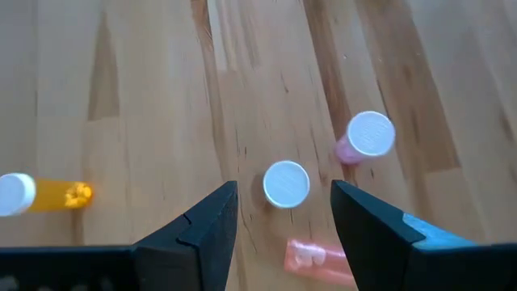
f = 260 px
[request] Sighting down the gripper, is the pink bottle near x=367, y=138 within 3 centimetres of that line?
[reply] no
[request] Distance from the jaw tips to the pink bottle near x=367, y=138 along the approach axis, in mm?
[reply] Around 43 millimetres forward.
